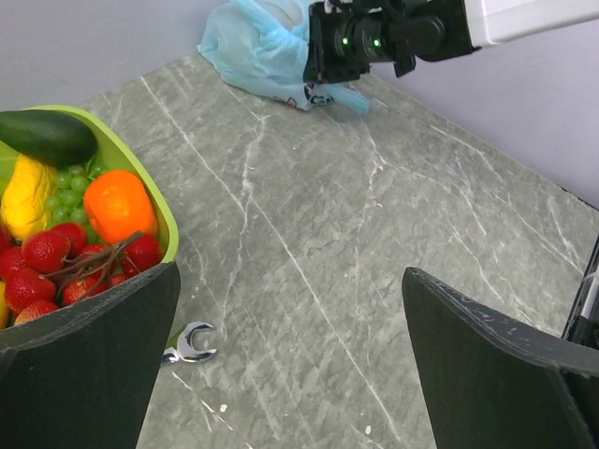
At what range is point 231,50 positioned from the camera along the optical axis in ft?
2.088

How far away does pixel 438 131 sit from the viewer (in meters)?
0.686

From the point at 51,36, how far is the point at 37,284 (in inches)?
13.16

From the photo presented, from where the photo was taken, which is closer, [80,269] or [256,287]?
[80,269]

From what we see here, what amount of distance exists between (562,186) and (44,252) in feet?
2.553

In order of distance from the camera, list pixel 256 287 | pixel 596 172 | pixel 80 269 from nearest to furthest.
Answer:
1. pixel 80 269
2. pixel 256 287
3. pixel 596 172

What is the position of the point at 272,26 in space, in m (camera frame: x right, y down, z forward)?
(-0.039, -0.287, 0.586)

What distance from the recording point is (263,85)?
650 millimetres

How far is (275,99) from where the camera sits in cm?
66.5

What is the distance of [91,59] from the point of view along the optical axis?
1.853ft

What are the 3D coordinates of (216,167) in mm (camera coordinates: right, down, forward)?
(-114, -78, 559)

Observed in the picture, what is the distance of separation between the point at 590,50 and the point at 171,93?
620 mm

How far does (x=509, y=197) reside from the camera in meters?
0.619

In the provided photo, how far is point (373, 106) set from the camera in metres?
0.699

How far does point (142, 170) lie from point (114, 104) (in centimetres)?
23.2

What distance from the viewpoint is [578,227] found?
60.5 centimetres

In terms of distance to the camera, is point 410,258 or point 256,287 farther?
point 410,258

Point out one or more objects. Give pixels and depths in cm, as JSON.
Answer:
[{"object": "green tray", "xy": [165, 220], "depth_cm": 40.4}, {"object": "small wrench", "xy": [188, 341], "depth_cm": 41.0}]
